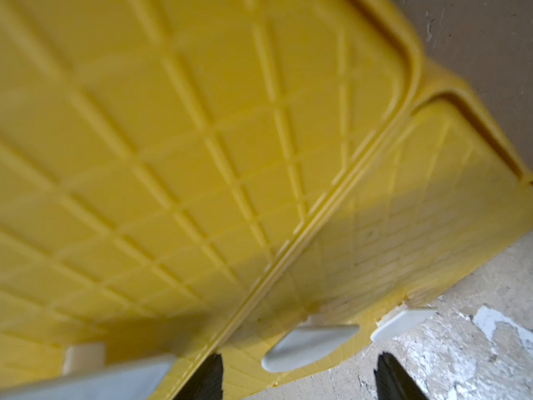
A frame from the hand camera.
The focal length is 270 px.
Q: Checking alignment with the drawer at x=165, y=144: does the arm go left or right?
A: Hmm, left.
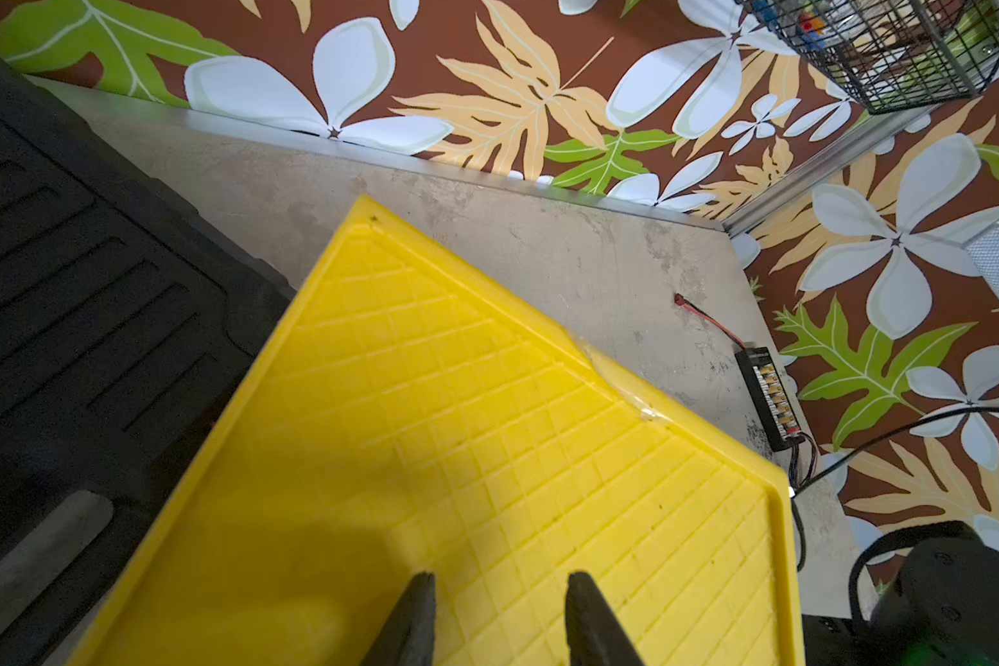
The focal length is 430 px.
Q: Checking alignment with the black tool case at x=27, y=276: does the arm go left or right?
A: Hmm, left.
